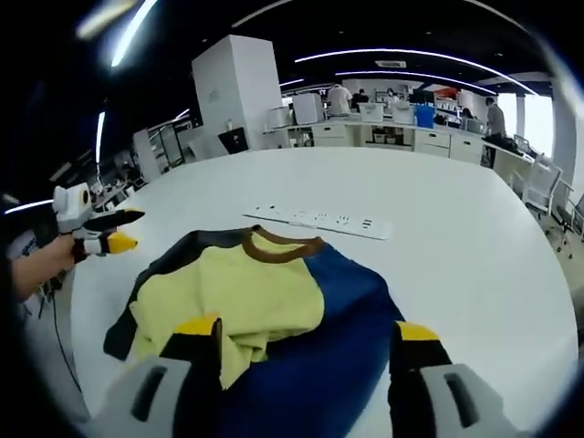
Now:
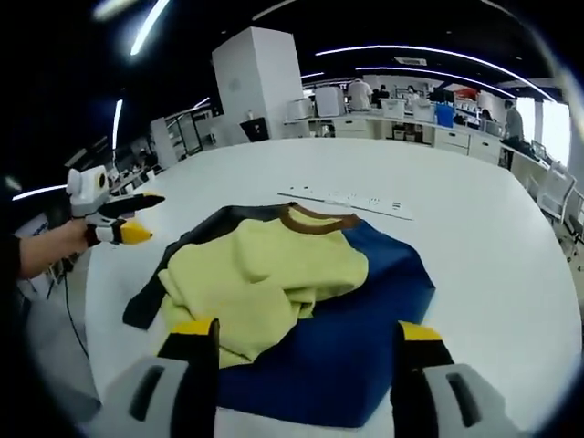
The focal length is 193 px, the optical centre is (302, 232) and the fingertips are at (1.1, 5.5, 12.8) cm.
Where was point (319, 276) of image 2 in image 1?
[272, 318]
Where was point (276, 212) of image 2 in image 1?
[239, 237]
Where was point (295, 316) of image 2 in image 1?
[247, 360]
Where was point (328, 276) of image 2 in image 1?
[280, 318]
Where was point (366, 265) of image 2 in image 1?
[322, 305]
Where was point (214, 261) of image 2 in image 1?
[177, 293]
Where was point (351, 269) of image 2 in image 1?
[306, 310]
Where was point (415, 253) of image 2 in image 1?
[383, 283]
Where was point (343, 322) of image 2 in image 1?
[299, 364]
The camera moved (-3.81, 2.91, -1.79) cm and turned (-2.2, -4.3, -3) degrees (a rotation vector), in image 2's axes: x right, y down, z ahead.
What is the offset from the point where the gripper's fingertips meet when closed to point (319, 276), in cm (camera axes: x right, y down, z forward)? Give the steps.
In image 1: (272, 318)
Lens distortion: too large to triangulate
Depth ~ 17.8 cm
Right of the camera = (x - centre x) * depth / focal length = (319 - 302) * 17.8 / 193 = 1.6 cm
Down from the camera = (y - centre y) * depth / focal length = (276 - 232) * 17.8 / 193 = 4.1 cm
From the fingertips = (right, down, depth) - fingertips = (1.6, 4.1, 17.8) - (1.1, 5.5, 12.8) = (0.5, -1.4, 5.0) cm
Between the fingers? no
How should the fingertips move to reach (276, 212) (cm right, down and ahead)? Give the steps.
In image 1: (239, 237)
Lens distortion: too large to triangulate
Depth ~ 35.6 cm
Right of the camera ~ -4.9 cm
Down from the camera ~ -3.9 cm
From the fingertips = (right, down, depth) - fingertips = (-4.9, -3.9, 35.6) - (1.1, 5.5, 12.8) = (-6.0, -9.4, 22.8) cm
Between the fingers? no
